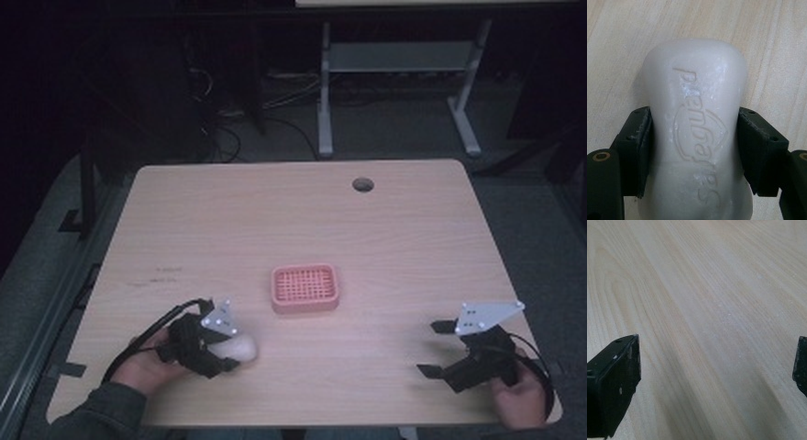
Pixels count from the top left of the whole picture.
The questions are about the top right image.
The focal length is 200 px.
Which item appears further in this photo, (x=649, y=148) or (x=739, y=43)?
(x=739, y=43)

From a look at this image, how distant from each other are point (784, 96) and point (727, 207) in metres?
0.076

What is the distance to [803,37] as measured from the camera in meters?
0.126

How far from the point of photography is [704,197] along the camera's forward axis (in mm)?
69

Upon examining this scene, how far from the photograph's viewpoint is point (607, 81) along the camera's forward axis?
0.113 metres

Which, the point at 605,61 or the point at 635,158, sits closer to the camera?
the point at 635,158

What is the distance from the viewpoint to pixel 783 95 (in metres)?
0.120

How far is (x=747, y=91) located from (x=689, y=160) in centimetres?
6.5

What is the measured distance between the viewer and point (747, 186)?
0.081m

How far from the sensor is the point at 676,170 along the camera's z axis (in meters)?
0.069

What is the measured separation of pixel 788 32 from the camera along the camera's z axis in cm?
12.6

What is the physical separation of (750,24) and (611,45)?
8.6 cm

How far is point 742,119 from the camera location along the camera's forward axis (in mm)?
85

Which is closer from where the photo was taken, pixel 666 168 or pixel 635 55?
pixel 666 168

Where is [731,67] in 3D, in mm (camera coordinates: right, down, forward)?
(13, -17, 79)

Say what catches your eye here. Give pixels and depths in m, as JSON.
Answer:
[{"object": "white soap bar", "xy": [696, 133], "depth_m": 0.072}]

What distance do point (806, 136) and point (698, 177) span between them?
0.257ft

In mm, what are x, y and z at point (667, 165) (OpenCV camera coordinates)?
(-11, 20, 70)
